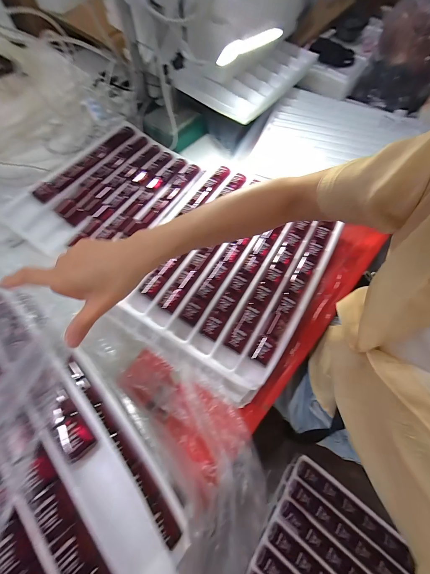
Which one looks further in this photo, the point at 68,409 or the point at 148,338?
the point at 148,338

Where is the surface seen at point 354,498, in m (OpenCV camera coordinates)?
(0.298, 0.451, 0.523)

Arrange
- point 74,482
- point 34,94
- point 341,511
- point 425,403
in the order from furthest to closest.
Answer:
point 34,94, point 341,511, point 74,482, point 425,403

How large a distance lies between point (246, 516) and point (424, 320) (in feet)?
1.00

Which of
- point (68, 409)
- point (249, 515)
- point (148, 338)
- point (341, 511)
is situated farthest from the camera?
point (341, 511)

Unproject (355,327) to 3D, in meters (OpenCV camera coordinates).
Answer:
(0.211, 0.061, 0.369)

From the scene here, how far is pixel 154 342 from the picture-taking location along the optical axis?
408mm

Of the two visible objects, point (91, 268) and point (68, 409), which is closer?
point (91, 268)

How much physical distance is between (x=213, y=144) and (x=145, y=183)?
225 millimetres

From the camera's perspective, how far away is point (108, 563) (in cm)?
22.4

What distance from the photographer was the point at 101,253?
0.25m

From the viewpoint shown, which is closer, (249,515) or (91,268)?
(91,268)

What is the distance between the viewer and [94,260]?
245 millimetres

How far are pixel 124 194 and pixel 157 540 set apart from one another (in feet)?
1.94

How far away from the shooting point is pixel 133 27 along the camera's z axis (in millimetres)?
581

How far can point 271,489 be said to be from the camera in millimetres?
594

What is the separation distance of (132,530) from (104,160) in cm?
68.9

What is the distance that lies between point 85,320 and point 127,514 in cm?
19.4

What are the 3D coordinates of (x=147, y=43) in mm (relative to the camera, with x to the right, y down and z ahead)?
(-166, -596, 601)

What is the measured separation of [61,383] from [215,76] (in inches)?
27.31

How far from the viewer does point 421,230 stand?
0.775 ft

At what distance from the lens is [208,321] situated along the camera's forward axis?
1.275 ft

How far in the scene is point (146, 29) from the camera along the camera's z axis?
0.55m
